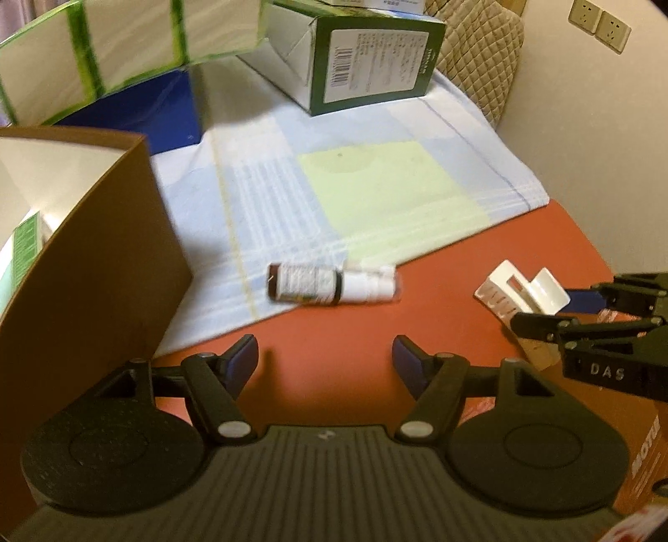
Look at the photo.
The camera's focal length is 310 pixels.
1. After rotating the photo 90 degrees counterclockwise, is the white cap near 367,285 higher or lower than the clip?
lower
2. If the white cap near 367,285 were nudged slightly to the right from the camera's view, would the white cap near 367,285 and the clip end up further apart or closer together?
closer together
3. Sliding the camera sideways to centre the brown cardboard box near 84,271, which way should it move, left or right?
left
